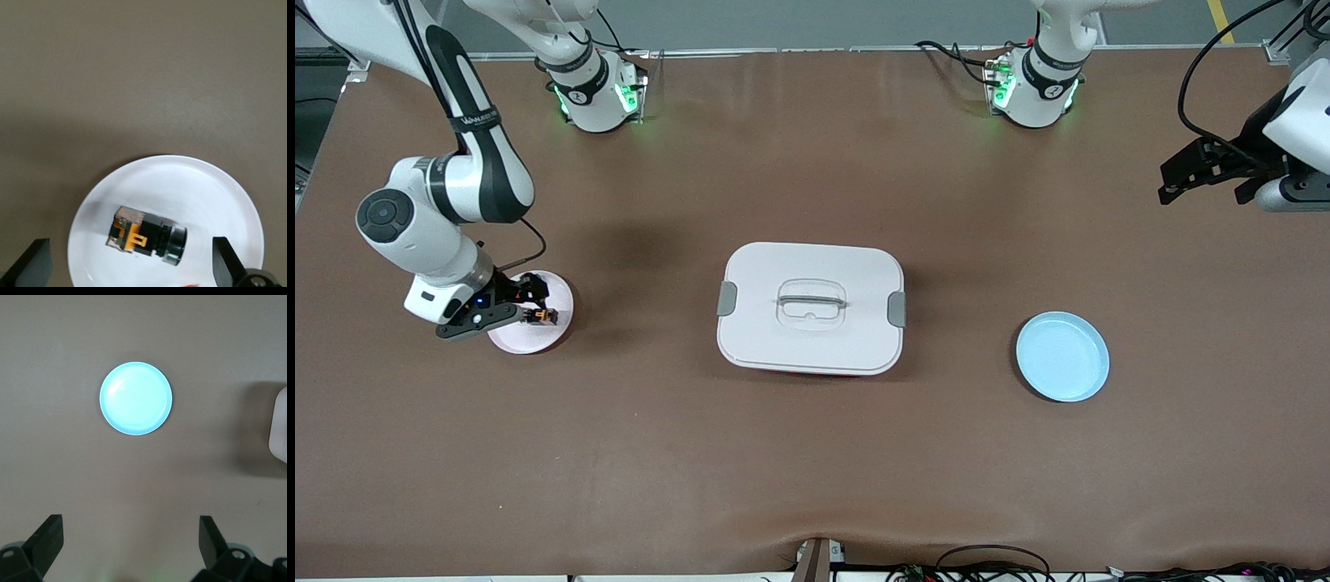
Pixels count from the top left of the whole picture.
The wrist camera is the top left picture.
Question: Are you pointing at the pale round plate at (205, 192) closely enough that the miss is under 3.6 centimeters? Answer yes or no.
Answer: no

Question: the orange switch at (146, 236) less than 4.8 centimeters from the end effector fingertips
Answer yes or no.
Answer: no

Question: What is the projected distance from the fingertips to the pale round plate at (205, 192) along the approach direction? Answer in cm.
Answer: Something like 10.3 centimeters.

